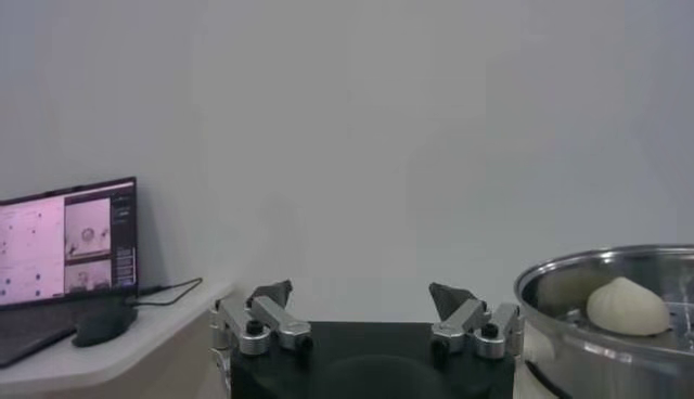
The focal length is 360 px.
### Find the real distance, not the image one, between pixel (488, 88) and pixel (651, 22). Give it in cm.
28.0

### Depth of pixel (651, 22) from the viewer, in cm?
60.3

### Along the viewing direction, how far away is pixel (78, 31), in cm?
78.9

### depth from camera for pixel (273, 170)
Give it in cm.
73.4

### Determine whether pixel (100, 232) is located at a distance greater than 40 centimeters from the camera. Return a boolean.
true

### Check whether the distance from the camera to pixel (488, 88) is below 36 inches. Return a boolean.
true

